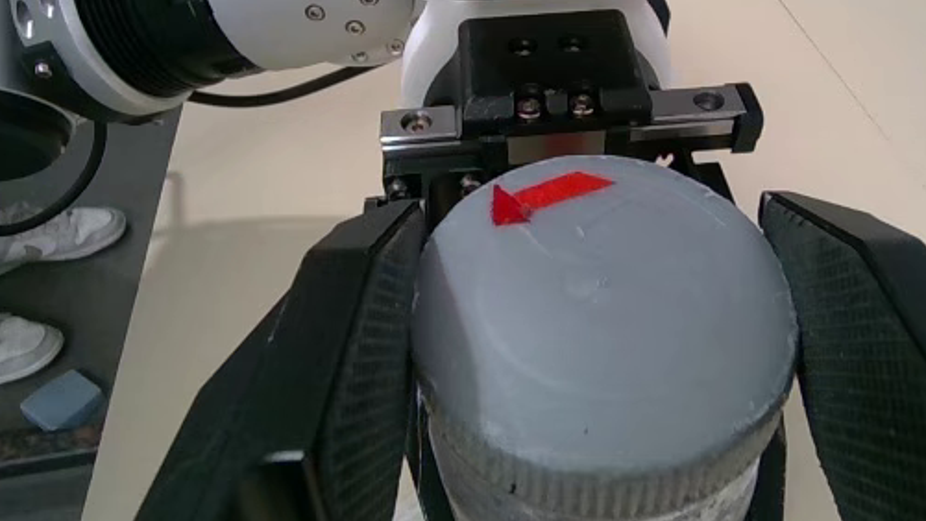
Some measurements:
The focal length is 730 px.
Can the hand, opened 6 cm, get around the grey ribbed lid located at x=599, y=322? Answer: Yes.
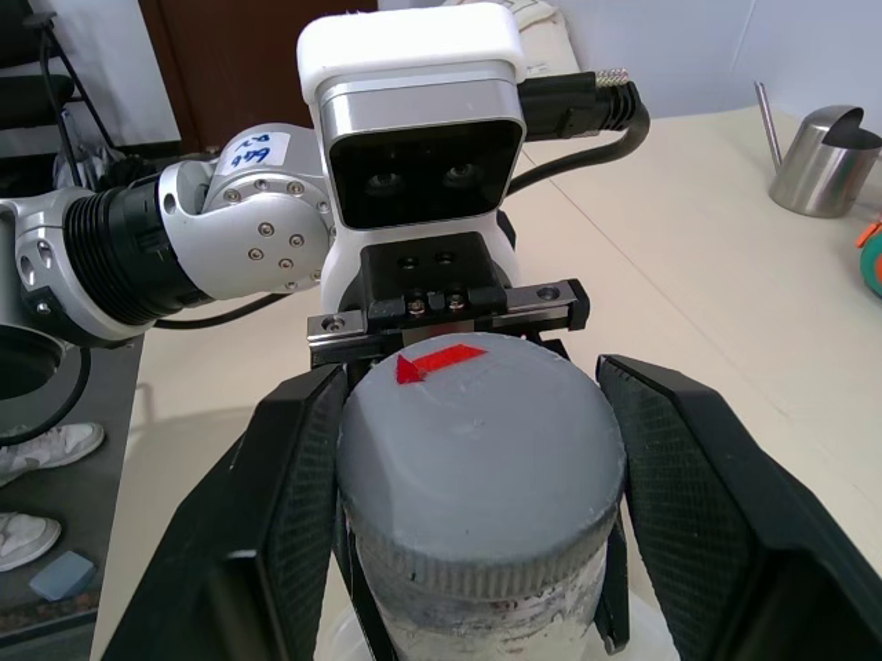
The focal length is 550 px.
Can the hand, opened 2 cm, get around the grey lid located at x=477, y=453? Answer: No.
